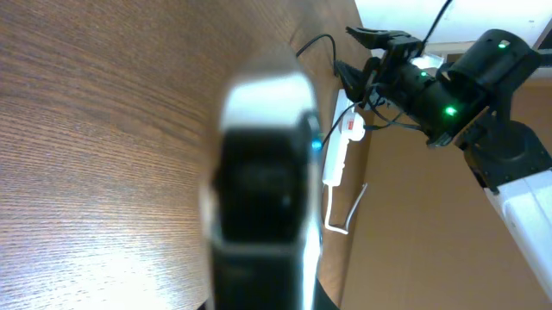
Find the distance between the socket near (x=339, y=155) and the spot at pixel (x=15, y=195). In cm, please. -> 50.7 cm
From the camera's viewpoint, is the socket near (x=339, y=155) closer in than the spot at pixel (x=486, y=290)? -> Yes
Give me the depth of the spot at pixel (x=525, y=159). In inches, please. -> 11.2 in
